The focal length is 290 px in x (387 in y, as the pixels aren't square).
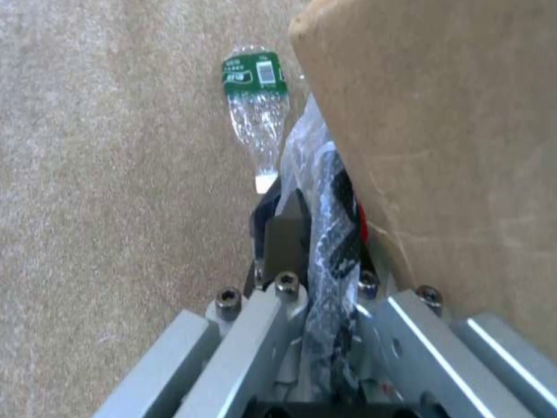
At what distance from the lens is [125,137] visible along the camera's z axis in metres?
0.379

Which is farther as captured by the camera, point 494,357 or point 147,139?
point 147,139

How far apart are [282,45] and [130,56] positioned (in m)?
0.220

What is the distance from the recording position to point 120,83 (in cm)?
39.0

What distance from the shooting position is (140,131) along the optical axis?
1.264ft

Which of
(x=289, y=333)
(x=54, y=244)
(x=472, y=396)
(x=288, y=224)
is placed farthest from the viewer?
(x=54, y=244)

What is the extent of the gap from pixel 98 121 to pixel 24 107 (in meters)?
0.083

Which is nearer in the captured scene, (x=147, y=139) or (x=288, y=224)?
(x=288, y=224)

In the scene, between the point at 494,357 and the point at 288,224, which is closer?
the point at 494,357

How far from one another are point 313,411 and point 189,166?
1.180 feet

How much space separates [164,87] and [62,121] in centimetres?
12.9

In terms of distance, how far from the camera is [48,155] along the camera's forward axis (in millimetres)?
354

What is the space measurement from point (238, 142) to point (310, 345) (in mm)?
308

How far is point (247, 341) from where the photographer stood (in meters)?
0.077

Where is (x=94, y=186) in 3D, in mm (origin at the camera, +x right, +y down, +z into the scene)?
(-228, -21, 360)

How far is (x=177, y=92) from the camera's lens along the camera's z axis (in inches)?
16.00

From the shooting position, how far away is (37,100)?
0.361m

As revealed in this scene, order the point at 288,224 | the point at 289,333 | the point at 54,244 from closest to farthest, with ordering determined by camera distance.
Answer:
the point at 289,333 < the point at 288,224 < the point at 54,244

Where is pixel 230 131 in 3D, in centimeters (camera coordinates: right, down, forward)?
(-6.8, -8.3, 41.6)

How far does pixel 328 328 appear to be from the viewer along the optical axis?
0.335 feet

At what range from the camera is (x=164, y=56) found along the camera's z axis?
16.15 inches

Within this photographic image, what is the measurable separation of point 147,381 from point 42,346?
1.155 feet

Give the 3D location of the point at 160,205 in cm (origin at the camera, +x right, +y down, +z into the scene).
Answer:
(-15.2, -0.4, 37.6)
